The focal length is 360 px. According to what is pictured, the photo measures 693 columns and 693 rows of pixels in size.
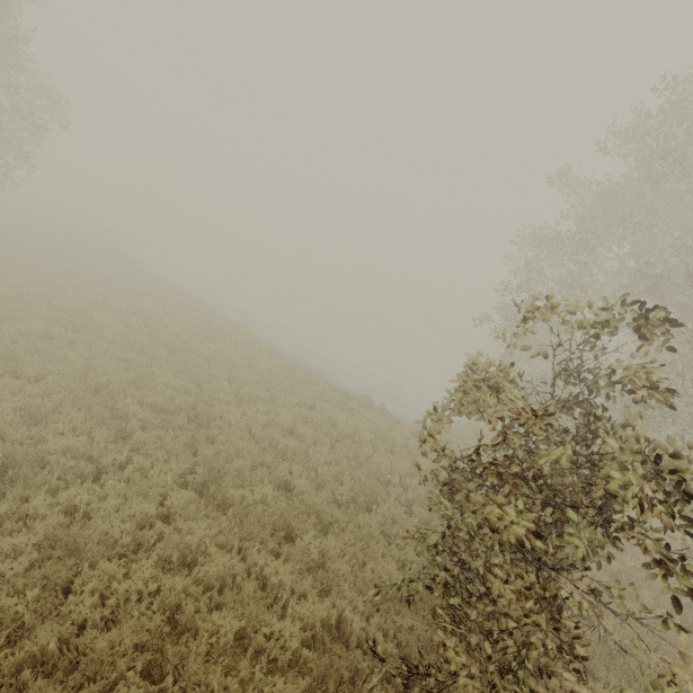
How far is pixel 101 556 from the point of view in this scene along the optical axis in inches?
208

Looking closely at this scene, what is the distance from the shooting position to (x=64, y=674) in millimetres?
4261

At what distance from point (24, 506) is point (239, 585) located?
363 cm

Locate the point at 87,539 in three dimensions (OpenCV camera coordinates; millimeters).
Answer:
(-3892, 2895, 5365)

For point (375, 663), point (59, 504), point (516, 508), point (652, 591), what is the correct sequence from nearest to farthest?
point (516, 508) < point (375, 663) < point (59, 504) < point (652, 591)

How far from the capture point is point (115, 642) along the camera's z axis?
4159mm

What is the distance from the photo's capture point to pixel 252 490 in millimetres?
8063

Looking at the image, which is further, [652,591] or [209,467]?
[652,591]

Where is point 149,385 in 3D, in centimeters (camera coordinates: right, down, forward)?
(-577, 116, 1051)

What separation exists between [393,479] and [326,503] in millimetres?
2819

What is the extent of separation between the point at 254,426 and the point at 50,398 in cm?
494

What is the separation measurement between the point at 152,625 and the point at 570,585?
5.16m

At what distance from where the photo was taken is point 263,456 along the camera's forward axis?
9.05 m

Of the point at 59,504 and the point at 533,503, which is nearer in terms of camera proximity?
the point at 533,503

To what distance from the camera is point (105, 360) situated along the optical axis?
426 inches

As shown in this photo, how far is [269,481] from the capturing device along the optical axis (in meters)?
8.55

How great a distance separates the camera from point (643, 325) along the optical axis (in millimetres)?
3924

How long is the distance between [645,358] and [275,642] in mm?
6081

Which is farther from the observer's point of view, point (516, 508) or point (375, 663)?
point (375, 663)

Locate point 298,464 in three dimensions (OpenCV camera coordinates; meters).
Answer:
(-1.26, 3.08, 9.33)

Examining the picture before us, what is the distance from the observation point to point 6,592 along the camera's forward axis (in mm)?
4478

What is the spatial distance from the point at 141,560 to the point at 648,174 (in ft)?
54.8

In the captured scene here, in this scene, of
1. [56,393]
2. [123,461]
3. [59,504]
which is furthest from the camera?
[56,393]
